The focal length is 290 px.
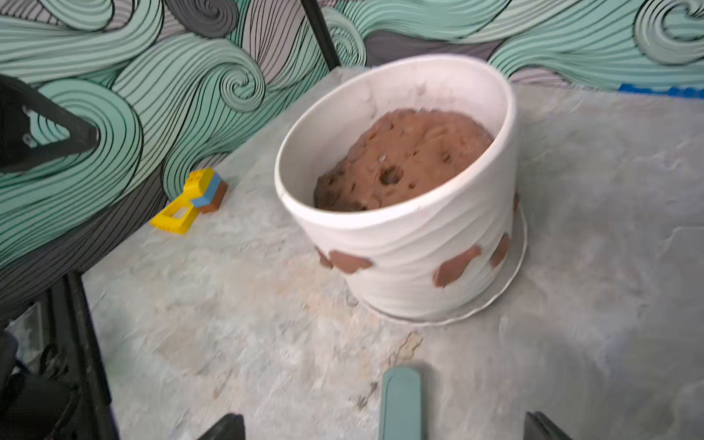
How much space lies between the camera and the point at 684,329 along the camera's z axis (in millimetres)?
214

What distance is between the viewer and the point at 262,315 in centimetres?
37.6

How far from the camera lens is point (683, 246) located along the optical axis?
239 millimetres

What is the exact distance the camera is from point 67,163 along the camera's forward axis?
1.836ft

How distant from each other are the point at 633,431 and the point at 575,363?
1.91 inches

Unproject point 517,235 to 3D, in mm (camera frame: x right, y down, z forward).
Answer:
(174, 15, 295)

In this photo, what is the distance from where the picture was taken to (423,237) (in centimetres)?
18.9

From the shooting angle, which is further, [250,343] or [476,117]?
[250,343]

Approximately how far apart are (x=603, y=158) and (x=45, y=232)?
2.849 ft

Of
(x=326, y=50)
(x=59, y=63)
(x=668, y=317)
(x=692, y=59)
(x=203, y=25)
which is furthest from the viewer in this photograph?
(x=326, y=50)

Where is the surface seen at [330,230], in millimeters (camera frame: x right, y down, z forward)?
(-13, 6, 198)

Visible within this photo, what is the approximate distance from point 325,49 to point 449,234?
0.74 meters

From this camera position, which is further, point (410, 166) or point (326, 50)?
point (326, 50)

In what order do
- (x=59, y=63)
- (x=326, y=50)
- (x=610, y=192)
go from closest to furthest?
(x=610, y=192) < (x=59, y=63) < (x=326, y=50)

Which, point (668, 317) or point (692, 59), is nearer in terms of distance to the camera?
point (668, 317)

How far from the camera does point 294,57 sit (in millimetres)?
766

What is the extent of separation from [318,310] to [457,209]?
8.68 inches

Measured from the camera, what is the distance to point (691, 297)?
8.69 inches

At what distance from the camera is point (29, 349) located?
0.47 m

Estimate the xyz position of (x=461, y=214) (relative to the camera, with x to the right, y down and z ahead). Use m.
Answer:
(0.071, -0.004, 0.185)

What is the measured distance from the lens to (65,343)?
1.504 ft

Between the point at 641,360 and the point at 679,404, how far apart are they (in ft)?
0.10

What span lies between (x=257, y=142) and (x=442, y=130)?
435mm
